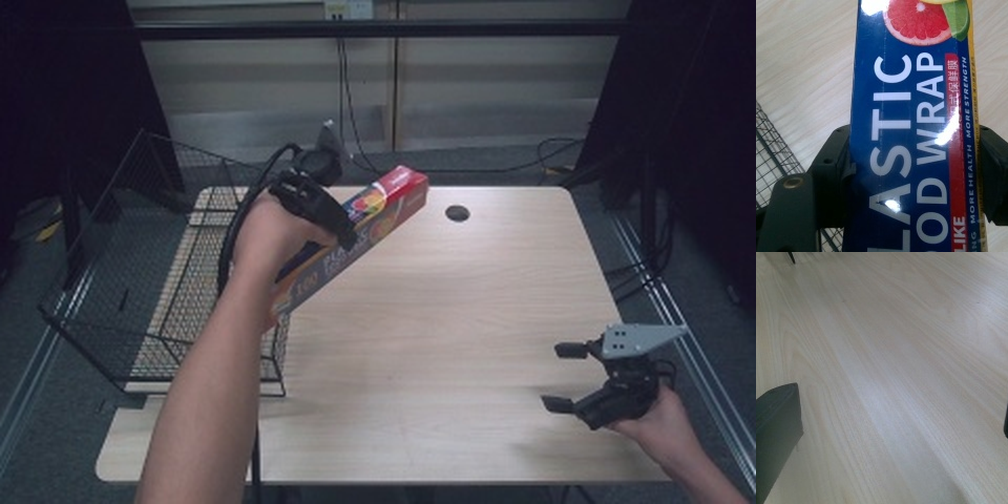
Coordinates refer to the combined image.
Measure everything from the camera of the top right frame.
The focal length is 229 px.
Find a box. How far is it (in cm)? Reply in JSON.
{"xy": [912, 131], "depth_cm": 8.2}
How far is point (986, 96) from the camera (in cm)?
33.4
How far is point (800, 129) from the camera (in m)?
0.305
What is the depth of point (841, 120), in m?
0.312
